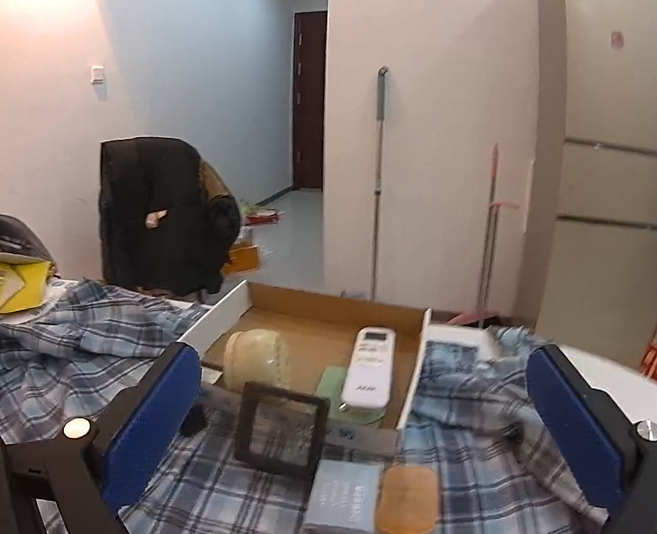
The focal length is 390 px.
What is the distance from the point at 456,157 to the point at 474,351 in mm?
1312

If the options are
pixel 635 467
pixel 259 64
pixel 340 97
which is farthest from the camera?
pixel 259 64

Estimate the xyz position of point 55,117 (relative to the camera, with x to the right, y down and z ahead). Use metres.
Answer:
(-1.386, -0.696, 1.483)

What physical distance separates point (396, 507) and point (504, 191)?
5.121 feet

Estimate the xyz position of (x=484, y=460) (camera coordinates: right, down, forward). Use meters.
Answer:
(0.128, 0.168, 0.282)

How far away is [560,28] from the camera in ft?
3.007

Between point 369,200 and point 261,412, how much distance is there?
1.519 metres

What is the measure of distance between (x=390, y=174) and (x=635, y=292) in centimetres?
113.8

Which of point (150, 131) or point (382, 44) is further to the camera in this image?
point (150, 131)

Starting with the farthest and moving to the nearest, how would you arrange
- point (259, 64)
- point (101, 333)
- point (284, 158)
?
point (284, 158)
point (259, 64)
point (101, 333)

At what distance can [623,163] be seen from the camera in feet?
3.068

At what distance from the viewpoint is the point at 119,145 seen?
140.5 centimetres

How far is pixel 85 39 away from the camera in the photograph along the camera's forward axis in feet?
4.923

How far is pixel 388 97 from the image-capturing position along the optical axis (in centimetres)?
155.2

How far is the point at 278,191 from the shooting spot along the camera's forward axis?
433.0cm

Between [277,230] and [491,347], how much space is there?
2880 millimetres

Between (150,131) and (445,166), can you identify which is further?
(150,131)

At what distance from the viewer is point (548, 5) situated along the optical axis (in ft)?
3.322

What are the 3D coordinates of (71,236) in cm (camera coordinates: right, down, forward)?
(-138.1, -13.2, 174.8)

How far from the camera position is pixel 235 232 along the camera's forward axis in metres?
1.565

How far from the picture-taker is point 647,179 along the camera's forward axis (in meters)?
0.919

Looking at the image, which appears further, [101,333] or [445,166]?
[445,166]

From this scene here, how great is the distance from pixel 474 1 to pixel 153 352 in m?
1.696
